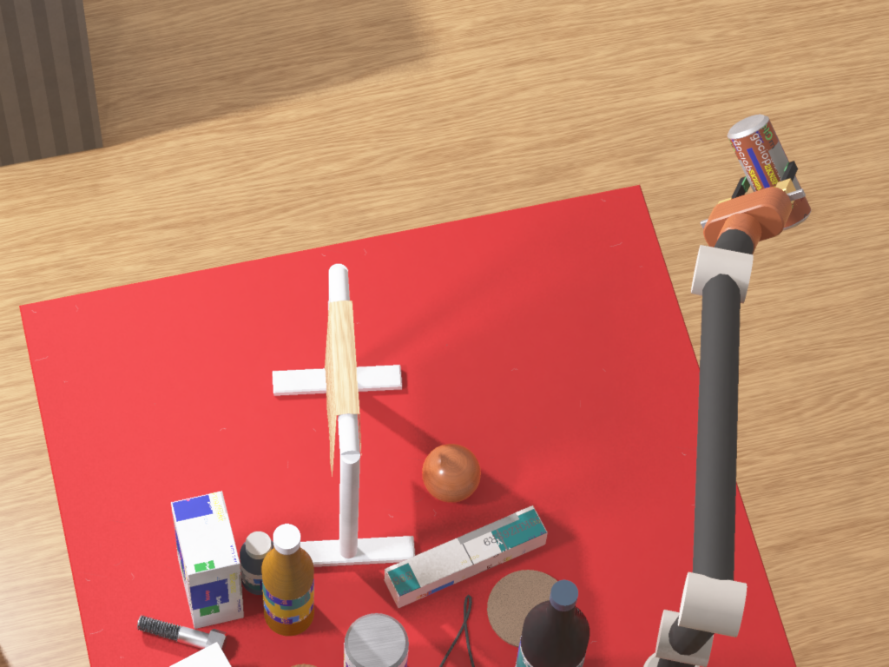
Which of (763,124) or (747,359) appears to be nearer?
(763,124)

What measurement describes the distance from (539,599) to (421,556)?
0.501ft

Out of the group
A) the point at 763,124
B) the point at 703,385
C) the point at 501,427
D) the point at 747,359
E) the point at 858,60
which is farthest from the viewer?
the point at 858,60

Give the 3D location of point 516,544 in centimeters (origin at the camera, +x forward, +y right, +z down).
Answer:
(319.5, 8.6, 25.3)

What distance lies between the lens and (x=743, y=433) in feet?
14.069

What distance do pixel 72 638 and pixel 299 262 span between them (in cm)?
95.7

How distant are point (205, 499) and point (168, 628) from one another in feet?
0.601

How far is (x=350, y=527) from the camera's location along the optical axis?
3.123m

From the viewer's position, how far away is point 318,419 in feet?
10.838

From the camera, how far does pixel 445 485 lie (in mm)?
3205

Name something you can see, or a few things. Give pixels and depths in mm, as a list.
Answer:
- bottle [555,630]: 2938 mm
- box [465,556]: 3185 mm

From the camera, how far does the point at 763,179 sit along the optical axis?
312.3 cm

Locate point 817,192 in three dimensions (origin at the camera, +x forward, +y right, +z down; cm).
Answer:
(450.4, 63.2, -23.9)

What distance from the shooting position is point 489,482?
10.738ft

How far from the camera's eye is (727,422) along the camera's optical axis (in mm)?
2781

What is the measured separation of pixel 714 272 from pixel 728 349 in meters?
0.107

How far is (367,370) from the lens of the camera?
332.4 cm

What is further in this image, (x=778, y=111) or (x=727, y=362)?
(x=778, y=111)
